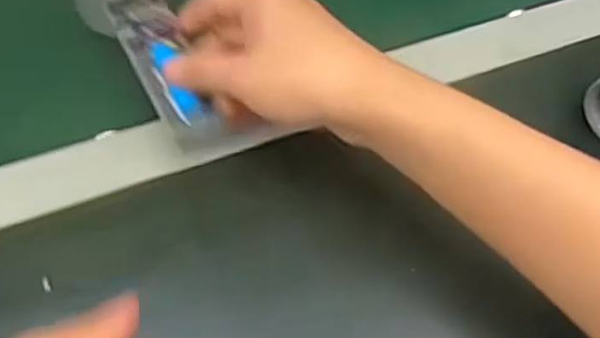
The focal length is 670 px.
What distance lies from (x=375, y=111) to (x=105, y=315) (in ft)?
0.474

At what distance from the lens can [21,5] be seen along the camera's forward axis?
742mm

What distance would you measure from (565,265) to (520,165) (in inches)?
2.00

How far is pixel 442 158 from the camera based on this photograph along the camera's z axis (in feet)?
1.011

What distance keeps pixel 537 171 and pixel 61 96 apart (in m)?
0.635

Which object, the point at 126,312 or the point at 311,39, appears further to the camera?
the point at 311,39

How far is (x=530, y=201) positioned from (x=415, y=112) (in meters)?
0.065

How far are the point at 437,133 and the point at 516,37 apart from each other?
0.201 m

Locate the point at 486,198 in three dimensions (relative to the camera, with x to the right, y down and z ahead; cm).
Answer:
(8.7, 1.4, 30.7)

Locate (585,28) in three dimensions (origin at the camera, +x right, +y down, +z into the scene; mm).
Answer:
(206, -101, 460)

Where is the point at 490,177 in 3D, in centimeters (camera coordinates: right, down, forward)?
(8.8, 0.3, 30.1)

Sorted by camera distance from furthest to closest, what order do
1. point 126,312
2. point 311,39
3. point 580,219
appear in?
point 311,39, point 580,219, point 126,312

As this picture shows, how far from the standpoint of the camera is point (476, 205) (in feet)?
1.025

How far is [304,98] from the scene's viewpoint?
32.9 centimetres

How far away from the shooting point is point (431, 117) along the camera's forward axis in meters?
0.303

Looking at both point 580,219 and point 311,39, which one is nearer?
point 580,219

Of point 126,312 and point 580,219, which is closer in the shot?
point 126,312

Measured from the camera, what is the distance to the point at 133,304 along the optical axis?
251 millimetres

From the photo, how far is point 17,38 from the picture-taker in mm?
744

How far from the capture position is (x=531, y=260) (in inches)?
12.13

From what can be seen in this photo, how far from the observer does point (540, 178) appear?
29.2 cm

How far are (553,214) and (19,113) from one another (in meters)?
0.630

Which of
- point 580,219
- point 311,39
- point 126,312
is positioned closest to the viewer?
point 126,312
